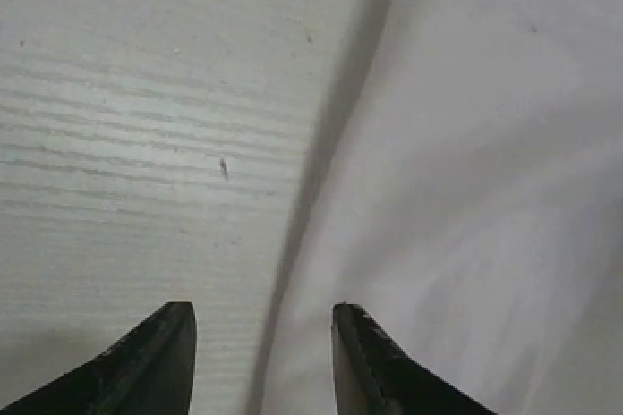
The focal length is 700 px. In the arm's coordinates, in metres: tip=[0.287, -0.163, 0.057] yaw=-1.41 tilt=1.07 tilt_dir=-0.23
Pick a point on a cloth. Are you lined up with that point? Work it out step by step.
Cloth: pixel (543, 88)
Where the gripper would land if it went straight down: (169, 314)
Offset right in the picture ≈ 0.149 m
Offset up in the picture ≈ 0.082 m
Picture right, in the arm's axes = (cos(yaw), sin(yaw)) = (cos(-1.41), sin(-1.41)) = (0.160, -0.987)
Picture up, in the arm's axes = (-sin(yaw), cos(yaw)) = (0.987, 0.160)
Move = offset right · picture right + offset up · picture up = 0.149 · (0.160, -0.987) + 0.082 · (0.987, 0.160) = (0.105, -0.134) m
New position = tip + move = (0.287, -0.163) + (0.105, -0.134) = (0.392, -0.297) m
Distance to move = √(0.105² + (-0.134)²) = 0.170 m
Lined up (within 0.02 m)? 0.170 ≥ 0.02, so no
